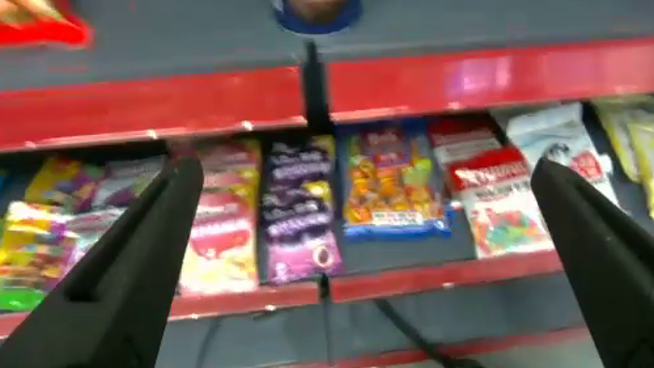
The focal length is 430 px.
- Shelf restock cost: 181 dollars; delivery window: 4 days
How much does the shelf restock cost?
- The shelf restock costs 181 dollars.
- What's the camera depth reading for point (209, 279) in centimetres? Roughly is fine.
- 61 centimeters
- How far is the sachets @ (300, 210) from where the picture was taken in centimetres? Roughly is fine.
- 66 centimeters
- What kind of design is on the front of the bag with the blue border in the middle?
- Colorful orange, yellow and green candy-like shapes
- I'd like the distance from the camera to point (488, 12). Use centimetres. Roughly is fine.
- 31 centimeters
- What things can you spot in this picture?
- I can see colorful snack or candy bags, shelves with red edges, a dark cable and two black gripper fingers.
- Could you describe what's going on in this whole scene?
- A gripper with two dark fingers is facing a shelf stocked with brightly colored packets that look like candy or snacks. The grey shelves have shiny red edges, and the picture is rather blurry.
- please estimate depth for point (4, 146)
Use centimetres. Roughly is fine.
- 29 centimeters
